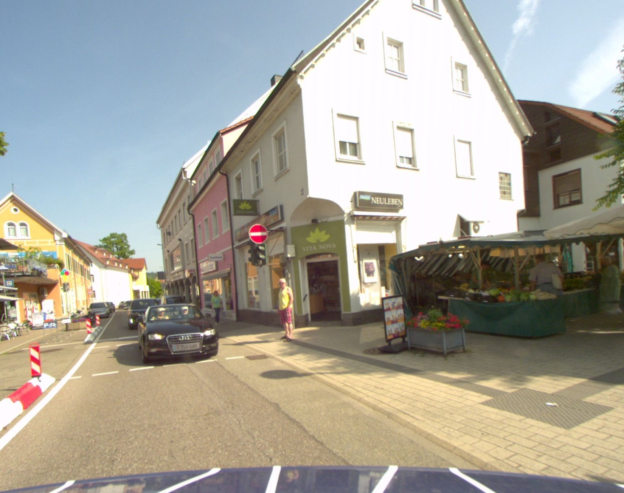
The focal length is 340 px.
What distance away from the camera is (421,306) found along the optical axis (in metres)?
12.2

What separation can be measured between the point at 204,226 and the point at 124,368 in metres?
15.5

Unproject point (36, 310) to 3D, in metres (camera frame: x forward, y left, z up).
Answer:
(23.70, 21.02, -4.69)

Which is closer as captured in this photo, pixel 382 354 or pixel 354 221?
pixel 382 354

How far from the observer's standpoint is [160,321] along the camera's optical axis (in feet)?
29.8

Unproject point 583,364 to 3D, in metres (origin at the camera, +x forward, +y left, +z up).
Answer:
(5.98, -4.45, -1.98)

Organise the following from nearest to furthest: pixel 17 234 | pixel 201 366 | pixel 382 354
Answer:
pixel 382 354
pixel 201 366
pixel 17 234

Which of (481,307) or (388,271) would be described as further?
(388,271)

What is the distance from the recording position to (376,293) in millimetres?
12337

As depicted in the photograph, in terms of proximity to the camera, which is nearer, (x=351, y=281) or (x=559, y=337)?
(x=559, y=337)

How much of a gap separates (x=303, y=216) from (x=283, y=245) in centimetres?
208

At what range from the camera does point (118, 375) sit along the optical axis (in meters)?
6.88

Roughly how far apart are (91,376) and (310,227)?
24.4 ft

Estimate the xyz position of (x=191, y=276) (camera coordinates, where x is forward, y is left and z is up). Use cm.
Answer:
(2674, 981, -239)

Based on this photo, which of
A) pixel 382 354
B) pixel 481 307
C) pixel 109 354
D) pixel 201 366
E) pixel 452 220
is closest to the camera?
pixel 382 354

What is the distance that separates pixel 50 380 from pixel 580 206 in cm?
2215

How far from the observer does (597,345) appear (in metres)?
7.15

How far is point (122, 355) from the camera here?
9.51 metres

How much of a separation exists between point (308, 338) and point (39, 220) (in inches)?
1364

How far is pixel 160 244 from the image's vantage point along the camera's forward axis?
135ft

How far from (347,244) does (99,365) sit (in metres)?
7.83

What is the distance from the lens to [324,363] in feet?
23.6

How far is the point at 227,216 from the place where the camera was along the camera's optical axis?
60.9 feet
